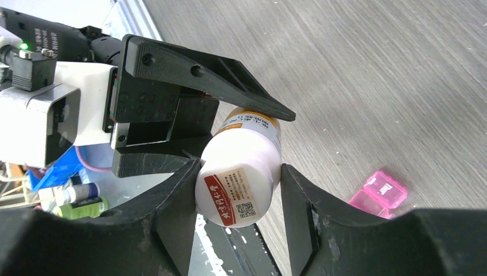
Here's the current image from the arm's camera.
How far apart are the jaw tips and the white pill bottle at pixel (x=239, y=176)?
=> 28 mm
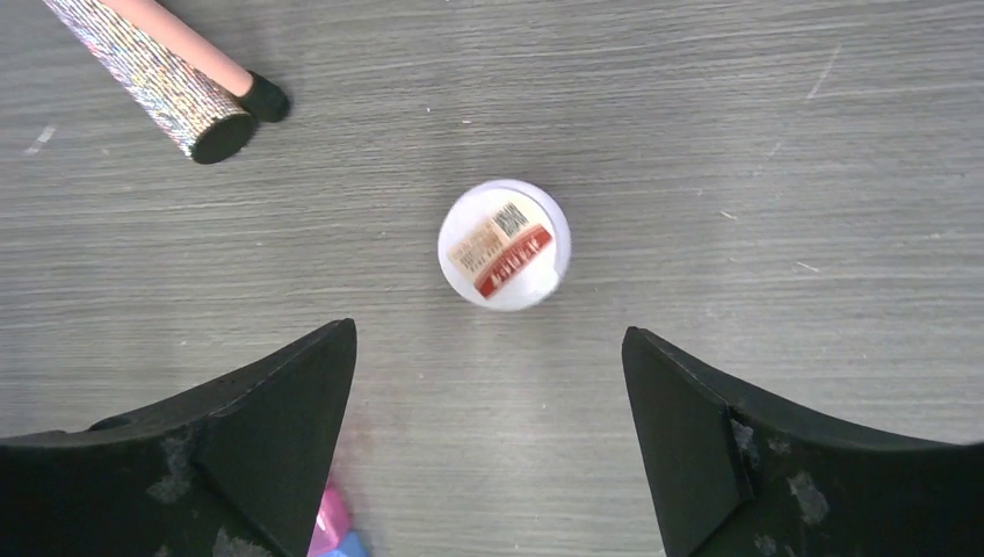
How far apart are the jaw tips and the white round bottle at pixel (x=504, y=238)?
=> 34 mm
